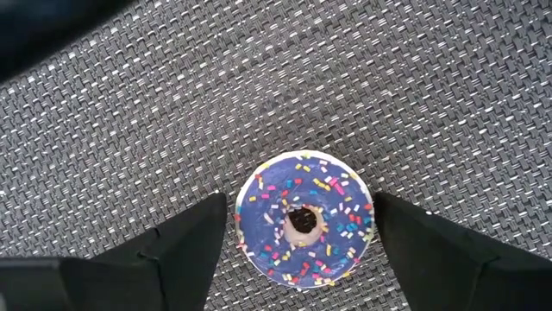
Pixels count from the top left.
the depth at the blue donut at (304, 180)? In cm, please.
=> 9.6 centimetres
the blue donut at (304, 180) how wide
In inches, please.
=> 1.9 inches
